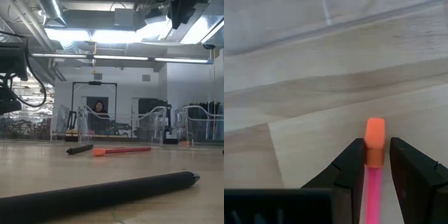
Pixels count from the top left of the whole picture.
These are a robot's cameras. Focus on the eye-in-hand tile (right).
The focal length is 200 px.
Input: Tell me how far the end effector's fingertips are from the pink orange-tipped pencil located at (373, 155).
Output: 0.8cm.
